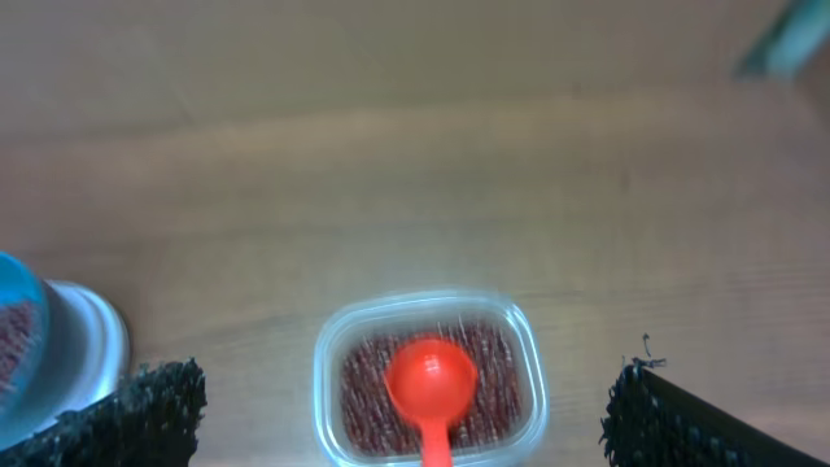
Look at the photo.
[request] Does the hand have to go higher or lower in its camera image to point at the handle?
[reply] Down.
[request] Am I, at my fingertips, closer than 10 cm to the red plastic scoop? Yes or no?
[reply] No.
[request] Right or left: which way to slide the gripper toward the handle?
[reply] Right.
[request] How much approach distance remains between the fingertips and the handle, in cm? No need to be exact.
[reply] 12 cm.
